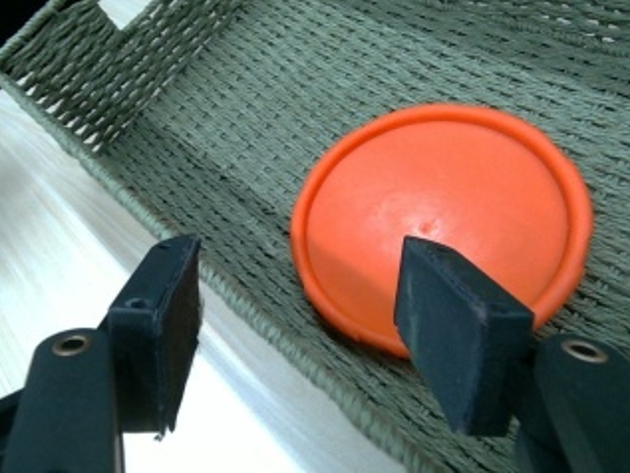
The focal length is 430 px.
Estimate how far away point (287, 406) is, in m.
0.242
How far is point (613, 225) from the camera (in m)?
0.219
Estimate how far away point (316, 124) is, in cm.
31.2
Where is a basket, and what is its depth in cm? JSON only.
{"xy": [134, 106], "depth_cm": 37.7}
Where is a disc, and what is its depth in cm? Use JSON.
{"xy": [440, 209], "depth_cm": 24.4}
